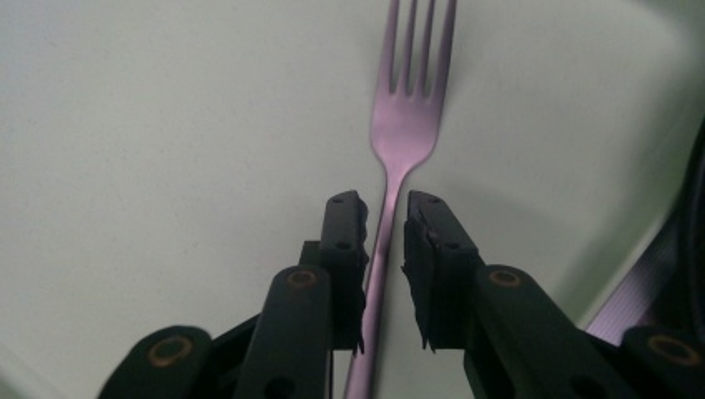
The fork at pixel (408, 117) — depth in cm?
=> 13.1 centimeters
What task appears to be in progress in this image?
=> Picking up a fork
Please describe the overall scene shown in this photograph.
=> A pinkish-purple fork lies on a pale, greenish-white surface, with its tines pointing toward the top of the view. Two dark gripper jaws extend from the bottom of the view and are positioned on either side of the fork's handle. A dark object and a purple ribbed area are partly visible at the right edge.
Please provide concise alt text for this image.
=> Dark gripper jaws are positioned around the handle of a pinkish-purple fork on a pale surface.
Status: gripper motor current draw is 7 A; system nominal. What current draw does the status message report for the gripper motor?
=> 7 A
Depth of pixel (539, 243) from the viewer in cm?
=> 12.5 centimeters
